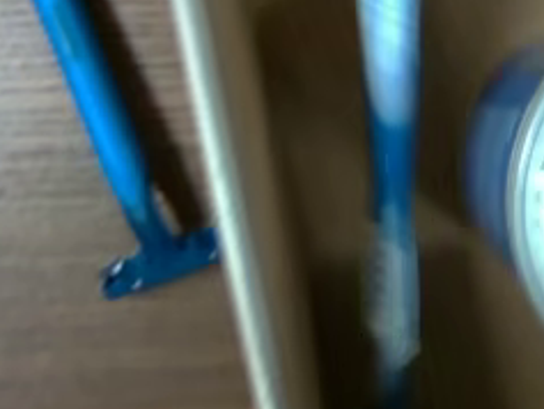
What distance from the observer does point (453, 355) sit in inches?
8.60

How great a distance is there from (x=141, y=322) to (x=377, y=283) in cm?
7.1

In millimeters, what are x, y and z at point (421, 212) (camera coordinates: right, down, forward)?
(43, 2, 212)

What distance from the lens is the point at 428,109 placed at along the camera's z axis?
20.7cm

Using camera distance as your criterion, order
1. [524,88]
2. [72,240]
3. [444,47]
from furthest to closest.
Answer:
[72,240] > [444,47] > [524,88]

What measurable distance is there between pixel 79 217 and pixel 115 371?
46mm

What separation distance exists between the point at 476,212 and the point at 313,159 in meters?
0.048

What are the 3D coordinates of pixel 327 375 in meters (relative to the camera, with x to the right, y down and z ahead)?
(0.017, 0.050, 0.222)

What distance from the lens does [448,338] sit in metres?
0.218

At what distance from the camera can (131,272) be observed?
0.218 metres

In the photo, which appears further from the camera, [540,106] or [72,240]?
[72,240]

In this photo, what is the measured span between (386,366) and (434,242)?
0.038m

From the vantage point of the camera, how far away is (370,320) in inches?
8.38

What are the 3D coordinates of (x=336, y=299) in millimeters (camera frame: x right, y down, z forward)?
(19, 28, 218)

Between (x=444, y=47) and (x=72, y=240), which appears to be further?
(x=72, y=240)

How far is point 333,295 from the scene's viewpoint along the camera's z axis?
0.715ft

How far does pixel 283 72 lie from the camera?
0.209 meters

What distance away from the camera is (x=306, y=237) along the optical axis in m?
0.216

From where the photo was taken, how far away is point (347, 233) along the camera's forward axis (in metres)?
0.215

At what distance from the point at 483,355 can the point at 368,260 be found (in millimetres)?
46

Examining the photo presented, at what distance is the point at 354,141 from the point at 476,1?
0.052 meters

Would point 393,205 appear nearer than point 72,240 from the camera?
Yes

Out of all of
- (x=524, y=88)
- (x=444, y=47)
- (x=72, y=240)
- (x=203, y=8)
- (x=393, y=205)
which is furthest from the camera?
(x=72, y=240)
